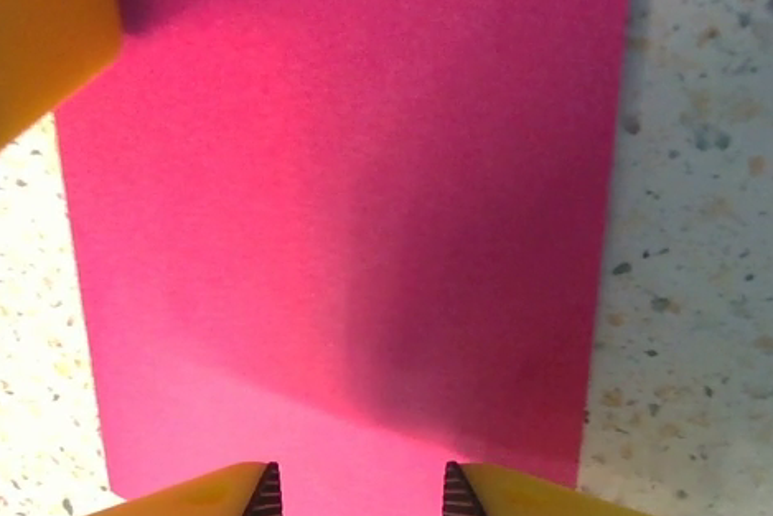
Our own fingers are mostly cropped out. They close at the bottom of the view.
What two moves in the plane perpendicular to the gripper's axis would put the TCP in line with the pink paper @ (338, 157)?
left by 4 mm, up by 43 mm
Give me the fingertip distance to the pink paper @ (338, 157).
49 mm
